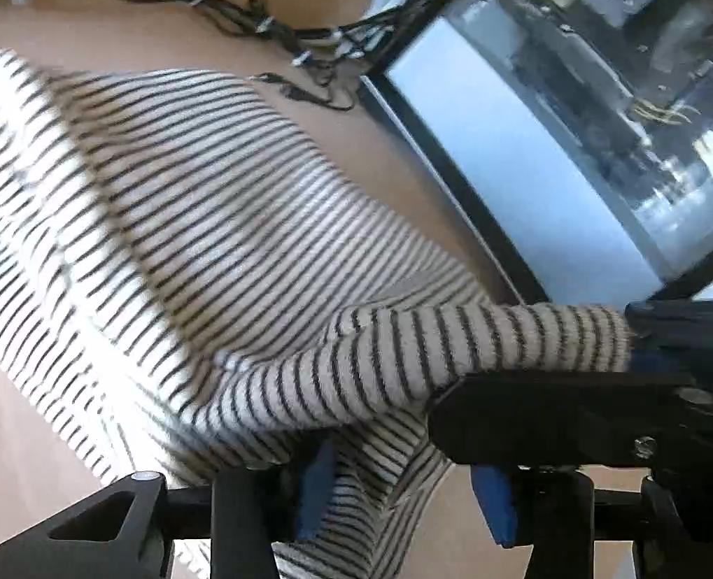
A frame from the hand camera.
**Question:** Could you tell me how far apart point (x=580, y=44) and point (x=341, y=131) really are? Answer in millimeters. Number only.
**Answer:** 218

**Question:** For this image, is the camera closer to point (x=341, y=131) or not, when compared with point (x=229, y=531)?
**Answer:** no

**Question:** Estimate depth: point (x=126, y=328). Answer in millimeters. Number only.
**Answer:** 108

**Question:** How much more distant than point (x=62, y=559) is point (x=580, y=44)? Answer in millimeters. Number only.
**Answer:** 315

**Question:** Work out how far point (x=183, y=4) is from the camera's viewpoint. Answer in millimeters. Number only.
**Answer:** 372

